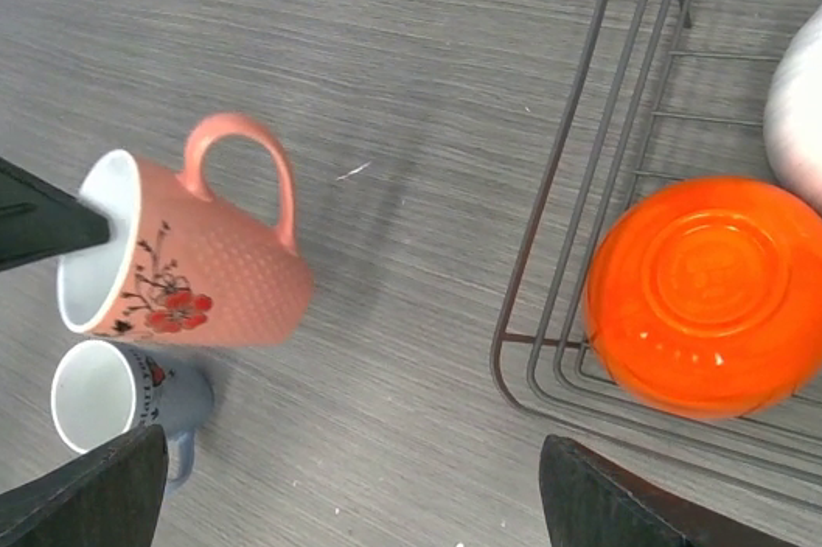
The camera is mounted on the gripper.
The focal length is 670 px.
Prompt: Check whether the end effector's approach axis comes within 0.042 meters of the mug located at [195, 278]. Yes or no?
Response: no

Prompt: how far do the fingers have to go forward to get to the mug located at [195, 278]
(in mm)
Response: 130 millimeters

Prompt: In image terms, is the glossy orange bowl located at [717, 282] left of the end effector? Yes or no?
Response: no

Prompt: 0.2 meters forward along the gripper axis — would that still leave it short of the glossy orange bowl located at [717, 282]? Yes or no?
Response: no

